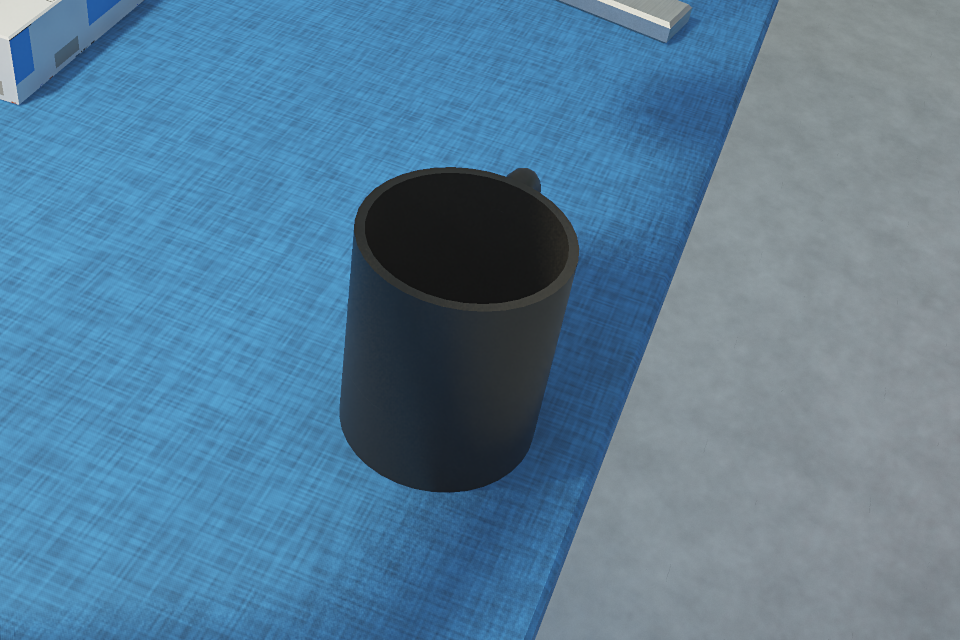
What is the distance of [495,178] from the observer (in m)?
0.354

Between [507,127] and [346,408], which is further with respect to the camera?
[507,127]

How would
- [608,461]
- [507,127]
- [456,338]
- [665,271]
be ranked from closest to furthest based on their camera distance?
[456,338] < [665,271] < [507,127] < [608,461]

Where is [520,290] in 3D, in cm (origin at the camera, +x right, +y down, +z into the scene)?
(1.3, -1.0, 37.3)

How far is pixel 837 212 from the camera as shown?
159.7 cm

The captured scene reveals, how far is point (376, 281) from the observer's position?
316mm

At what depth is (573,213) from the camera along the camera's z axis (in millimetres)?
476

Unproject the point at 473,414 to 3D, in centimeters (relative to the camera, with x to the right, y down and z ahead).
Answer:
(-0.2, 2.8, 33.7)

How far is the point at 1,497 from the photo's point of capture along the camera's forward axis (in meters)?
0.337

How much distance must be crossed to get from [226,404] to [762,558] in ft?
2.856

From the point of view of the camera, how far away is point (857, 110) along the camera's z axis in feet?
5.938

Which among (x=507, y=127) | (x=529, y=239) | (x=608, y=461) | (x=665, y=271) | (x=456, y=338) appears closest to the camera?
(x=456, y=338)

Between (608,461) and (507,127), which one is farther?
(608,461)

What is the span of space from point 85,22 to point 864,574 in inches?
36.41

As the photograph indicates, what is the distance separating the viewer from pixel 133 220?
435mm

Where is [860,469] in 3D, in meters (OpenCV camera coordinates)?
(0.410, 0.161, 1.246)

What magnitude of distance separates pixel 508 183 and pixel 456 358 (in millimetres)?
63

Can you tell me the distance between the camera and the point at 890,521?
47.15 inches

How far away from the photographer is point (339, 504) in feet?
1.154

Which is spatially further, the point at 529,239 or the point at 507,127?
the point at 507,127

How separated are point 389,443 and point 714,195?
130.0 centimetres

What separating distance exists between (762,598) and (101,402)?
0.867 metres
